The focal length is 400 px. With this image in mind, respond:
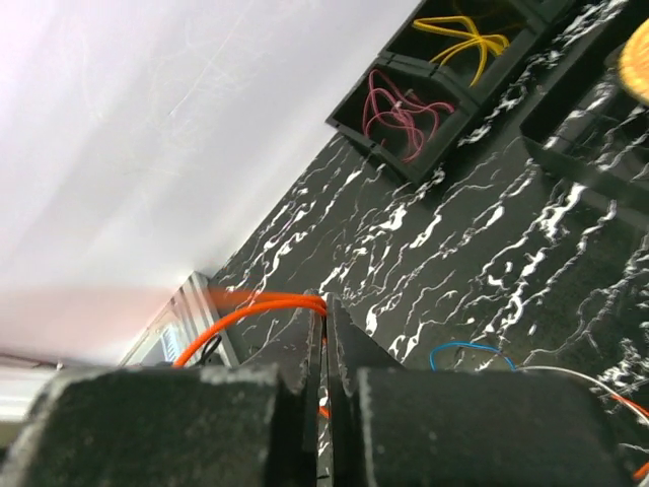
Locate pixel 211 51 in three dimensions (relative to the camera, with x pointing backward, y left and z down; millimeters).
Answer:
(-595, 177, -297)

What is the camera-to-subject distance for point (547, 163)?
0.404 meters

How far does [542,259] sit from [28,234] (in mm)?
720

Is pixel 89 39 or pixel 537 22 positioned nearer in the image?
pixel 537 22

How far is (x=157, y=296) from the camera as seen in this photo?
2.585 feet

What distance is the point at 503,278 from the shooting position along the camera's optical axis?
40.9 cm

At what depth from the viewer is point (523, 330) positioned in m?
0.377

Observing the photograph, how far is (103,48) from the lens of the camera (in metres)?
0.534

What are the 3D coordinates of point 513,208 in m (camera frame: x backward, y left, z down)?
(-0.434, -0.203, -0.043)

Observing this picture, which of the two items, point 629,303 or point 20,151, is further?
point 20,151

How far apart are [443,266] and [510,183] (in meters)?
0.120

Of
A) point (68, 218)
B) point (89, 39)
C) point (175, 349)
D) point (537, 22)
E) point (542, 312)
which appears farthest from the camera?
point (175, 349)

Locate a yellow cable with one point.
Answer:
(461,36)

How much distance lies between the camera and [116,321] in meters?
0.775

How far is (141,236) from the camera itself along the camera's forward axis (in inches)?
27.73

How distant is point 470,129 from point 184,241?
534 millimetres

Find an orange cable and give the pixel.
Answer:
(254, 307)

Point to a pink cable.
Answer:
[401, 110]

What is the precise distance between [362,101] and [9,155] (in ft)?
1.663

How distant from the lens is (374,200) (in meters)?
0.568
